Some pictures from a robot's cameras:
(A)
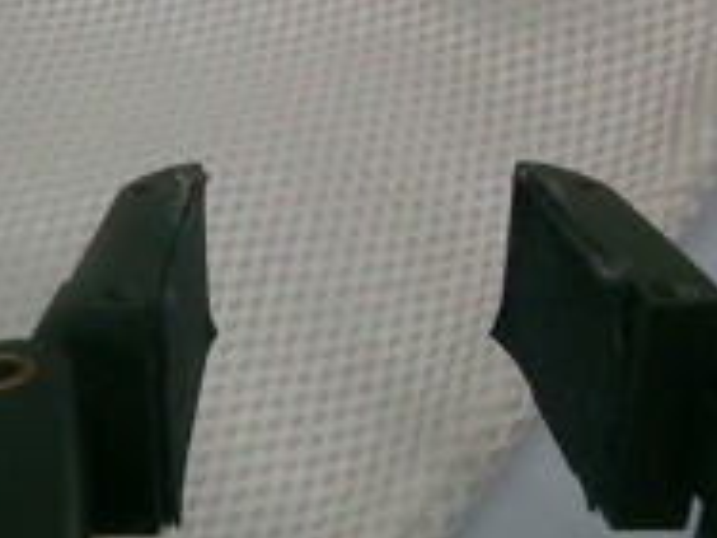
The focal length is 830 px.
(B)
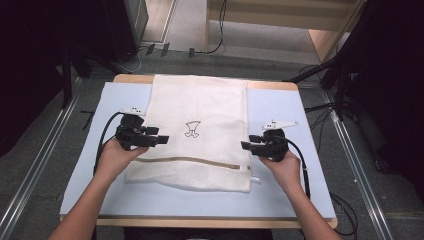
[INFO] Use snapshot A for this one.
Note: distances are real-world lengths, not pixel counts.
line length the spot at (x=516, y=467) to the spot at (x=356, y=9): 4.2 inches
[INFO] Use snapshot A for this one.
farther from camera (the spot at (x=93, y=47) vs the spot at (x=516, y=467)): the spot at (x=93, y=47)
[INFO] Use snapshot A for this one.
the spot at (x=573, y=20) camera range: 7.3 inches
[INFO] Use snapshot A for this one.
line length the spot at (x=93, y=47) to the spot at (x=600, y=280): 5.9 inches
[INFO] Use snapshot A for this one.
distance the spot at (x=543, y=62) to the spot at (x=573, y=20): 0.5 inches
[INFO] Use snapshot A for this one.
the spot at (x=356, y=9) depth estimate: 7.5 inches
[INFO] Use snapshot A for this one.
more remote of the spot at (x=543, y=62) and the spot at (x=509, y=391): the spot at (x=543, y=62)
